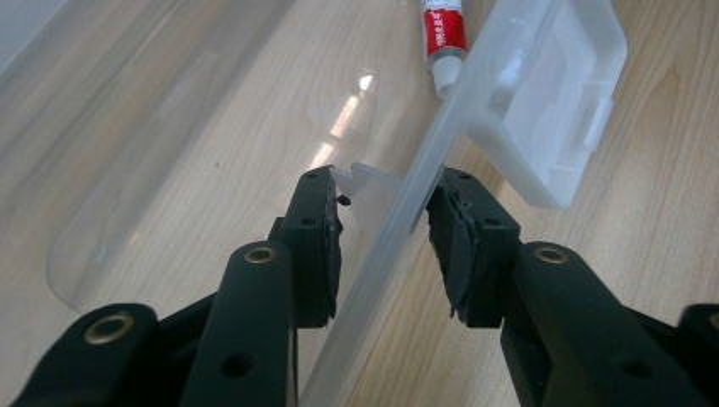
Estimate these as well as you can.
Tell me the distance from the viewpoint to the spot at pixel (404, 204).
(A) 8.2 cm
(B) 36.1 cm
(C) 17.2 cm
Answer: (A)
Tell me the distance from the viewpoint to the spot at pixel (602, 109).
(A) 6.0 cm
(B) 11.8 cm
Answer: (B)
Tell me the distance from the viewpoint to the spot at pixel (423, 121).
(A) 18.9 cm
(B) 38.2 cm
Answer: (A)
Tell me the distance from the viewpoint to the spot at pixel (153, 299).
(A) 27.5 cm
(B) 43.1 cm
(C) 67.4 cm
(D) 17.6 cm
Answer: (D)
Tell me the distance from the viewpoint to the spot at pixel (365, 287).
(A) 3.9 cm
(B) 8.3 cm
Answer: (B)
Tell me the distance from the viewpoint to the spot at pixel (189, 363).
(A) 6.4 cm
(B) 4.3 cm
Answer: (A)
